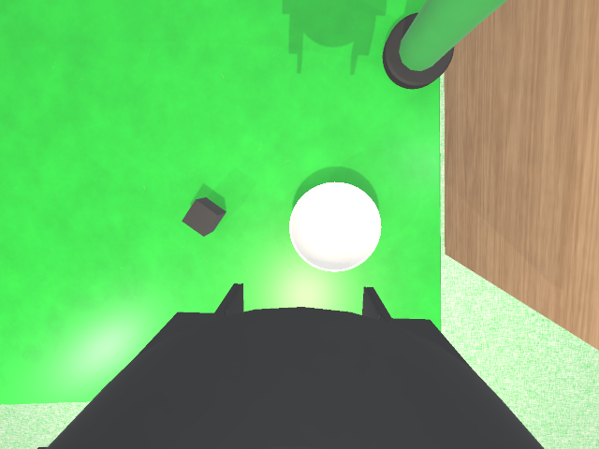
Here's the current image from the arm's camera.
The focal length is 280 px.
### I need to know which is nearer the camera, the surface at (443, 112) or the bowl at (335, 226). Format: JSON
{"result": "bowl at (335, 226)"}

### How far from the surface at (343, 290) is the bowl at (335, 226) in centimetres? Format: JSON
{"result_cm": 10.8}

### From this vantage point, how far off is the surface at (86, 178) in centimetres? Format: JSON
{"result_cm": 45.2}

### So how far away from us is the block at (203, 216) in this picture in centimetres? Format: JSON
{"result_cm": 41.0}

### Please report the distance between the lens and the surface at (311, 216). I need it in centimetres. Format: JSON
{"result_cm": 43.5}

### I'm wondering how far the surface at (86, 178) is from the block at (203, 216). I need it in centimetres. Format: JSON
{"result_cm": 21.7}

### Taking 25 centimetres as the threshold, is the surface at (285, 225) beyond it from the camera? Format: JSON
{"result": true}

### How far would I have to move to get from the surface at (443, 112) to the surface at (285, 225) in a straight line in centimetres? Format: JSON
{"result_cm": 101.3}

